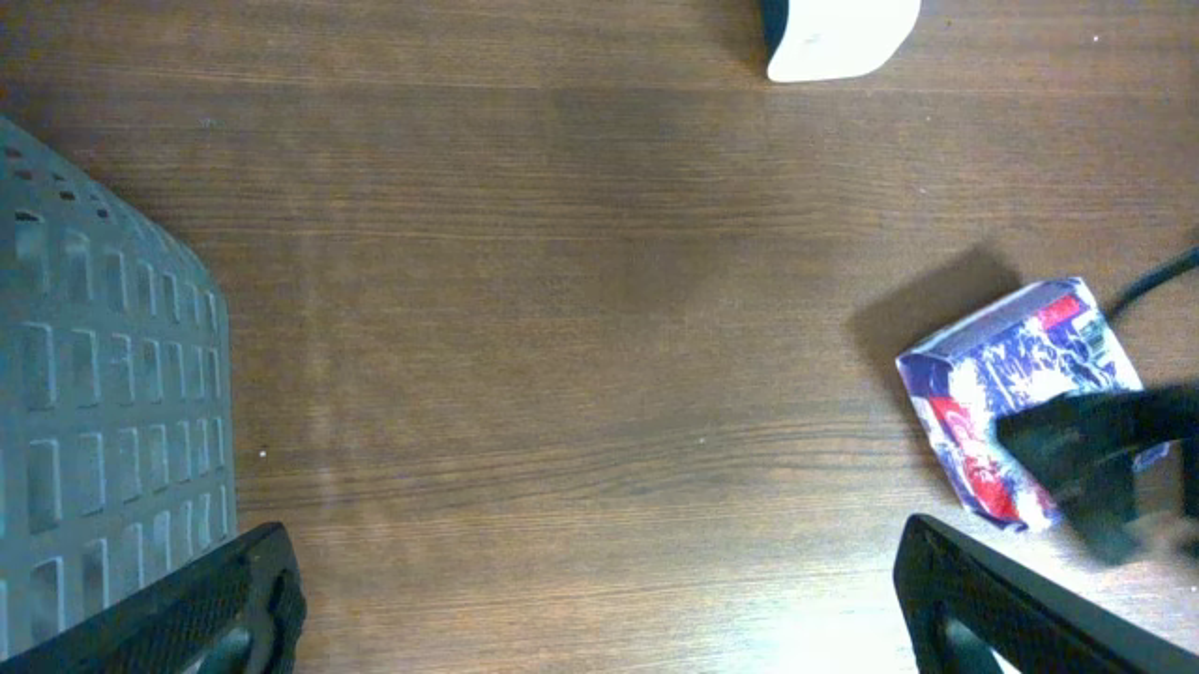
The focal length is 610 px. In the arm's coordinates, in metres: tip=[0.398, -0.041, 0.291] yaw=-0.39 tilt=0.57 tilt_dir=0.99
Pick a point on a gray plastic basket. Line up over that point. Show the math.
Gray plastic basket: at (118, 502)
Spot straight below the gripper: (540, 438)
Offset right in the picture ≈ -0.164 m
Offset up in the picture ≈ -0.018 m
Picture right, in the arm's axes = (cos(yaw), sin(yaw)) = (cos(-0.39), sin(-0.39)) = (0.925, -0.380)
Picture up, in the arm's axes = (-sin(yaw), cos(yaw)) = (0.380, 0.925)
Move = offset right × picture right + offset up × picture up = -0.164 × (0.925, -0.380) + (-0.018) × (0.380, 0.925) = (-0.159, 0.046) m
Goal = tip + move = (0.398, -0.041) + (-0.159, 0.046) = (0.239, 0.005) m
Distance to move = √((-0.159)² + 0.046²) = 0.166 m
Already lined up (within 0.02 m)? 0.166 ≥ 0.02, so no
